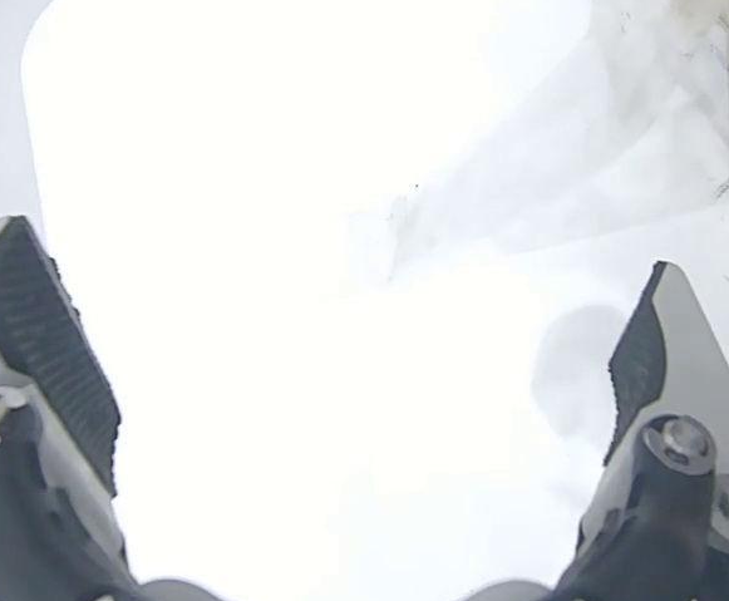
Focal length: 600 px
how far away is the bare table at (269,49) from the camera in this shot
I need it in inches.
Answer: ~15.0 inches.
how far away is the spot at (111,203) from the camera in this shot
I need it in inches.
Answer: ~17.6 inches.
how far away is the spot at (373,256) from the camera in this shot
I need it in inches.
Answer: ~13.0 inches.
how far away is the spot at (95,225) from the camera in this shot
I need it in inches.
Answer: ~17.9 inches.
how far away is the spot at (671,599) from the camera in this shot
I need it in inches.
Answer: ~2.8 inches.
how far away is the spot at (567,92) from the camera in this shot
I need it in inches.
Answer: ~11.1 inches.
